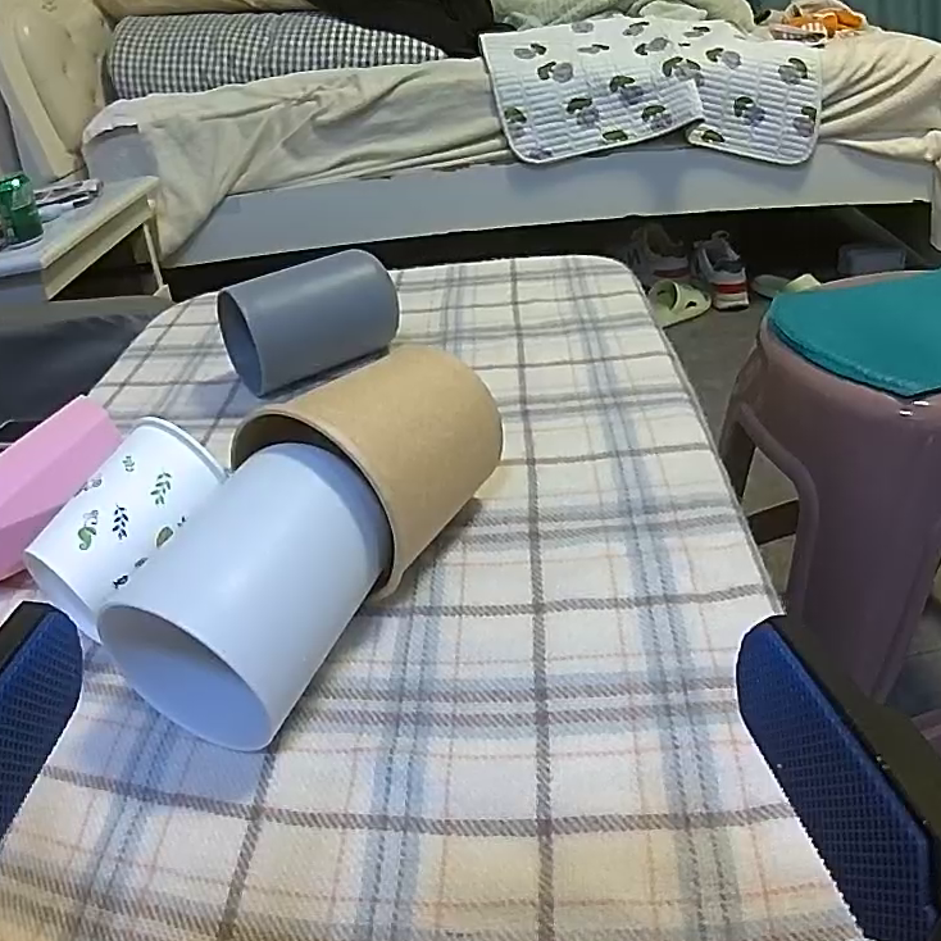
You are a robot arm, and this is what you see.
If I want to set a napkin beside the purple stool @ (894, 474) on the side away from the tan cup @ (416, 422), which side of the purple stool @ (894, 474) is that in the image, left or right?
right
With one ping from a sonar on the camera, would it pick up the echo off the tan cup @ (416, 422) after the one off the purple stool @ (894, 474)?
no
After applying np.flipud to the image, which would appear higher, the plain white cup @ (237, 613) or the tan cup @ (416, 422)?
the plain white cup
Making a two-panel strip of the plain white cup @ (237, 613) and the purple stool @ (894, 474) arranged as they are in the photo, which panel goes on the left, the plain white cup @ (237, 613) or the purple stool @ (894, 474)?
the plain white cup
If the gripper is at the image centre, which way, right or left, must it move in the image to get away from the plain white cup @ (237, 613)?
right
